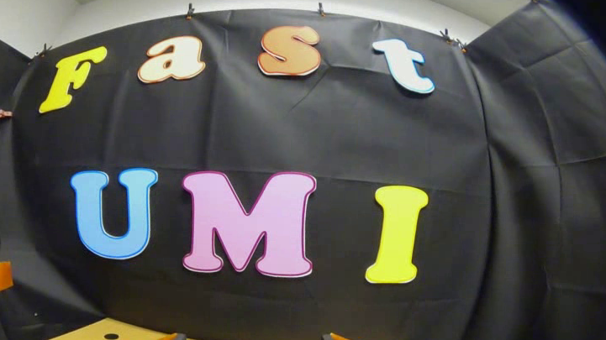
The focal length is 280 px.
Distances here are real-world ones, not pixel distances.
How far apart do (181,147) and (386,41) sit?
0.71 meters

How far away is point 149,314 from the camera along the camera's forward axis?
0.59 metres

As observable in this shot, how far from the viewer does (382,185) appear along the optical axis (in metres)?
0.66

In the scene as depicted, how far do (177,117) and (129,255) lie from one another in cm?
46.3

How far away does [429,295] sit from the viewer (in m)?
0.62

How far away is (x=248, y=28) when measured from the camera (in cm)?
70.8

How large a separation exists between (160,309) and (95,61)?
38.82 inches

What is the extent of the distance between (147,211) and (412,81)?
853mm

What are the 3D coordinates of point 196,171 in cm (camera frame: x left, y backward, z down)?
(26.5, -63.7, -0.1)

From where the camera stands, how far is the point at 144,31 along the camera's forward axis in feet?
2.26

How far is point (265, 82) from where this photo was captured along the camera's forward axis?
682 mm

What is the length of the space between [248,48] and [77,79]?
24.53 inches

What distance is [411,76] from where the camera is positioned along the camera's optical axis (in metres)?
0.72

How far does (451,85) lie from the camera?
72.8 centimetres

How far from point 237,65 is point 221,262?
1.969ft

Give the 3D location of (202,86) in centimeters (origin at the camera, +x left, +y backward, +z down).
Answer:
(25.6, -66.7, -26.8)

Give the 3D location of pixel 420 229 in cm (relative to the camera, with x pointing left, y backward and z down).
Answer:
(-31.6, -64.6, 16.1)

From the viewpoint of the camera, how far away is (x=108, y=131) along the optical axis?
2.094 feet
